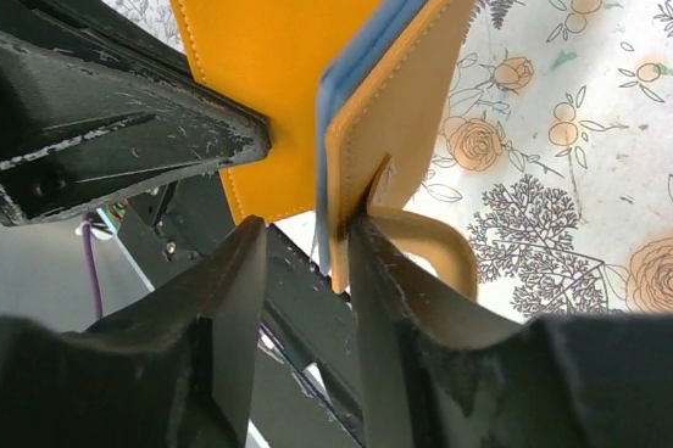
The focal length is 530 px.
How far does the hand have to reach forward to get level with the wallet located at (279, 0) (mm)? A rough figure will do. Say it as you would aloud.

forty-two millimetres

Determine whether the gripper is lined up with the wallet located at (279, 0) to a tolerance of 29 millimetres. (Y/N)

N

